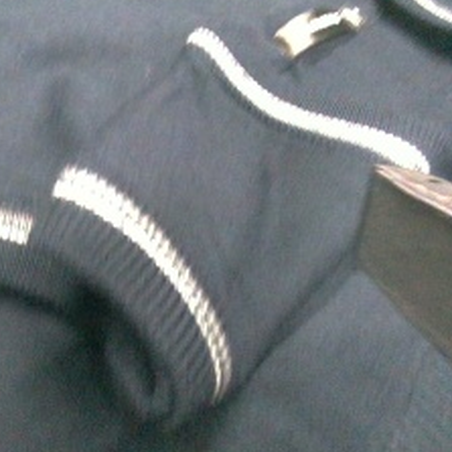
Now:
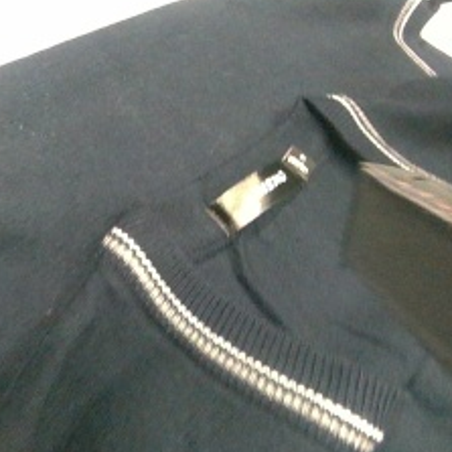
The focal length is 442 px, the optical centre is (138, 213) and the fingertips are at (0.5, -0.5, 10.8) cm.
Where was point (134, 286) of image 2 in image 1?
[213, 72]
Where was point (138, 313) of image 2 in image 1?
[218, 86]
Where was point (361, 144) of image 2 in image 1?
[410, 6]
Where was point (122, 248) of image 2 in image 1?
[205, 39]
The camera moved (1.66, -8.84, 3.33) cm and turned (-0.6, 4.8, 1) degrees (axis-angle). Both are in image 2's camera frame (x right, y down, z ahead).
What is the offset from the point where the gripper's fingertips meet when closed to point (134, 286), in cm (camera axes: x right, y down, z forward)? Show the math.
Match in image 1: (213, 72)
Lens distortion: small
Without the rotation = (213, 72) rotated by (0.6, -4.8, -1) degrees = (173, 67)
Parallax in y = 67 - 286 = -219 px
Pixels from centre = 67 - 213 = -146 px
Depth = (focal length * move down - pixels from centre * move ahead) / parallax = (442 * (-8.84) - (-146) * 3.33) / (-219) = (-3907.28 - (-486.18)) / (-219) = -3421.1 / (-219) = 15.6 cm
Right of the camera = (x - centre x) * depth / focal length = (134 - 138) * 15.6 / 442 = -0.1 cm
Down from the camera = (y - centre y) * depth / focal length = (286 - 213) * 15.6 / 442 = 2.6 cm
From the fingertips = (right, down, depth) - fingertips = (-0.1, 2.6, 15.6) - (0.5, -0.5, 10.8) = (-0.6, 3.1, 4.8) cm
Would closing now pinch that exact spot? no
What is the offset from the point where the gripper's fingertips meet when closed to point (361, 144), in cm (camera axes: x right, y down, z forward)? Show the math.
Match in image 1: (410, 6)
Lens distortion: small
Without the rotation = (410, 6) rotated by (0.6, -4.8, -1) degrees = (359, 6)
Parallax in y = 6 - 144 = -138 px
Pixels from centre = 6 - 213 = -207 px
Depth = (focal length * move down - pixels from centre * move ahead) / parallax = (442 * (-8.84) - (-207) * 3.33) / (-138) = (-3907.28 - (-689.31)) / (-138) = -3217.97 / (-138) = 23.3 cm
Right of the camera = (x - centre x) * depth / focal length = (361 - 138) * 23.3 / 442 = 11.8 cm
Down from the camera = (y - centre y) * depth / focal length = (144 - 213) * 23.3 / 442 = -3.6 cm
From the fingertips = (right, down, depth) - fingertips = (11.8, -3.6, 23.3) - (0.5, -0.5, 10.8) = (11.3, -3.1, 12.5) cm
Would closing now pinch that exact spot? no
